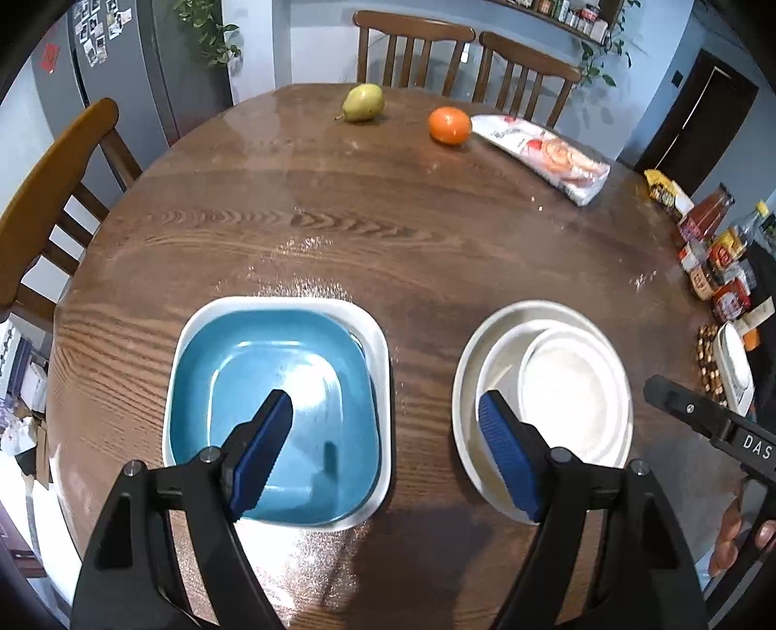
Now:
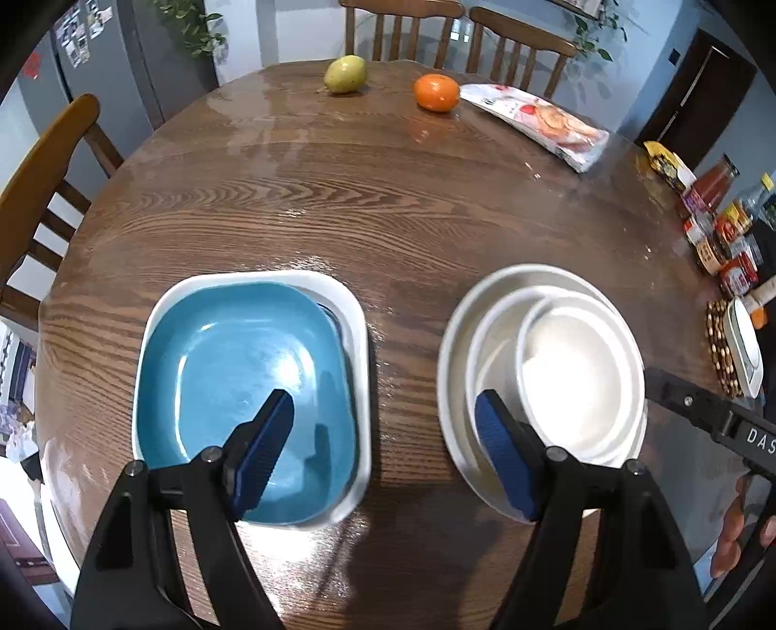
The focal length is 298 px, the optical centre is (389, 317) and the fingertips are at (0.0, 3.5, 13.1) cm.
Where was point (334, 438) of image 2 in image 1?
[359, 450]
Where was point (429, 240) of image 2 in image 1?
[441, 272]
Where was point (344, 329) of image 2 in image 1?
[367, 353]
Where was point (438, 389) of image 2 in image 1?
[453, 410]
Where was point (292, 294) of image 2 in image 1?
[321, 320]
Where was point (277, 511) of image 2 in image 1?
[298, 513]
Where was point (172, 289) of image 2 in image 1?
[203, 308]
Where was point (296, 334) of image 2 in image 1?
[324, 356]
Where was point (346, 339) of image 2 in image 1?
[369, 362]
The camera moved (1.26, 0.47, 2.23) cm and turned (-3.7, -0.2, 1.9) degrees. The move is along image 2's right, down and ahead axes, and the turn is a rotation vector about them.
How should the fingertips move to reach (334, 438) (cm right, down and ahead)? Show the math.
Match in image 1: (359, 450)
Lens distortion: small
Corrected for the turn = (359, 450) rotated by (3.7, 0.2, -1.9) degrees = (365, 428)
Disparity in x = 365 - 334 = 31 px
Pixels from centre = 365 - 389 = -24 px
Depth = (focal length * move right - pixels from centre * move ahead) / disparity = (298 * 1.26 - (-24) * 2.23) / 31 = (375.48 - (-53.52)) / 31 = 429 / 31 = 13.8 cm
Right of the camera ~ -2.7 cm
Down from the camera ~ 6.0 cm
Offset = (right, down, depth) - fingertips = (-2.7, 6.0, 13.8) - (0.0, 3.5, 13.1) = (-2.7, 2.5, 0.7) cm
Between the fingers? no
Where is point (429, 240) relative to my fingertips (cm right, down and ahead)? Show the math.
Match in image 1: (441, 272)
Lens distortion: small
Corrected for the turn = (441, 272) rotated by (3.7, 0.2, -1.9) degrees = (441, 250)
Disparity in x = 441 - 429 = 12 px
Pixels from centre = 441 - 389 = 52 px
Depth = (focal length * move right - pixels from centre * move ahead) / disparity = (298 * 1.26 - 52 * 2.23) / 12 = (375.48 - 115.96) / 12 = 259.52 / 12 = 21.6 cm
Right of the camera ~ 3.0 cm
Down from the camera ~ -5.8 cm
Offset = (right, down, depth) - fingertips = (3.0, -5.8, 21.6) - (0.0, 3.5, 13.1) = (3.0, -9.3, 8.5) cm
Between the fingers? no
